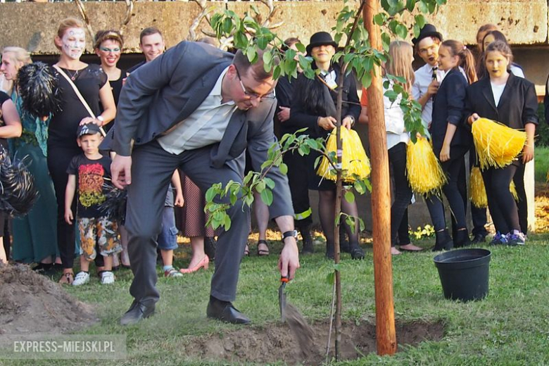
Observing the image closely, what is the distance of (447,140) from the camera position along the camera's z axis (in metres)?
7.72

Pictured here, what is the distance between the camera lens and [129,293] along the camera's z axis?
19.2 feet

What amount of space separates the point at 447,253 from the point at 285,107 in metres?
2.98

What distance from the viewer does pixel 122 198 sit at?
688cm

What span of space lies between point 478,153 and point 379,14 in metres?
3.84

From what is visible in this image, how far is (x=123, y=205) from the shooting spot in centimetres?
689

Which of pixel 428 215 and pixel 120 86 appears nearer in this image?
pixel 120 86

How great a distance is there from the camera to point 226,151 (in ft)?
16.5

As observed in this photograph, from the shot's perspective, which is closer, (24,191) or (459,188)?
(24,191)

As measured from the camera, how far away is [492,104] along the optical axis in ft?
24.9

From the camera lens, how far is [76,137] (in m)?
7.17

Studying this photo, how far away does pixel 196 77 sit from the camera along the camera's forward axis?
491 cm

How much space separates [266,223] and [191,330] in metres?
3.02

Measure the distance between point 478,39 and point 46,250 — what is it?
4734 millimetres

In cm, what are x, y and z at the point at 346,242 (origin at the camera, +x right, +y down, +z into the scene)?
(71, 58, 801)

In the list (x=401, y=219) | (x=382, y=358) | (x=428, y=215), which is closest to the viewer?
(x=382, y=358)

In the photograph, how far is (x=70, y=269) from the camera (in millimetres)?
7109

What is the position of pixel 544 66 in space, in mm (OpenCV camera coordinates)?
(3089, -1333, 9320)

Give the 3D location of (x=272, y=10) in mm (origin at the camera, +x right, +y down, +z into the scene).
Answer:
(-19, -1894, 8961)

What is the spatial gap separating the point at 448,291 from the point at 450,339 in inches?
34.9

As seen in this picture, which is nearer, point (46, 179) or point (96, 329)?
point (96, 329)

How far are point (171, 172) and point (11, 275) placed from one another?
1.46 m

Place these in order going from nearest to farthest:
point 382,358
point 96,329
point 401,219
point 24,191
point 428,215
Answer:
1. point 382,358
2. point 96,329
3. point 24,191
4. point 401,219
5. point 428,215
